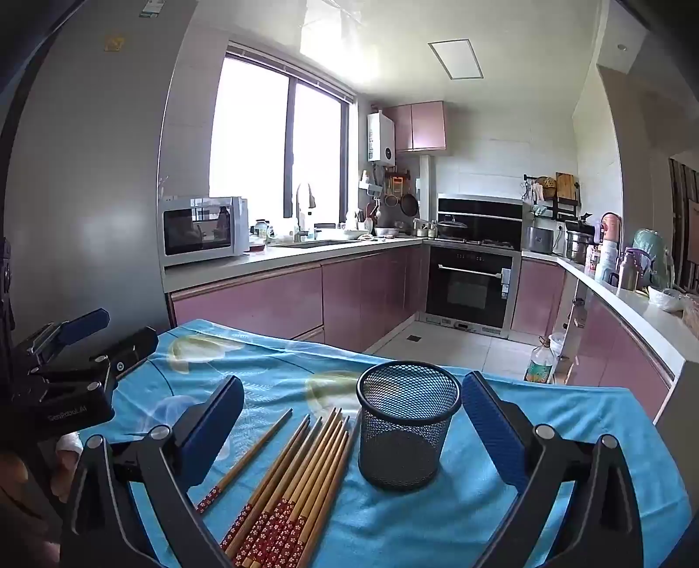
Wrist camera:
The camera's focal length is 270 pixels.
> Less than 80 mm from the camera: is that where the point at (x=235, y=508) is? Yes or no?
No.
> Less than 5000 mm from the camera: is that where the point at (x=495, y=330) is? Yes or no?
Yes.
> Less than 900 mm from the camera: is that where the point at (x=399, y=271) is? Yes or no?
No.
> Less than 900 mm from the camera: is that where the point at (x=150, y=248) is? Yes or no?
Yes.
